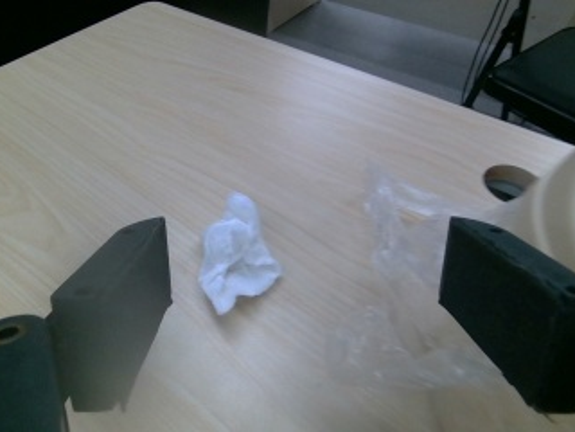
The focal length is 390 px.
Q: Would you say the crumpled white tissue at <238, 254> is behind point <214, 121>, depth-wise, from the camera's view?
A: no
Q: Would you say point <67, 126> is behind point <108, 193>, depth-wise, from the camera's view?
A: yes
Q: Would you say point <468, 53> is behind point <153, 404>, depth-wise, from the camera's view?
A: yes
Q: Would you say point <308, 189> is behind point <390, 49>, depth-wise, from the camera's view?
A: no
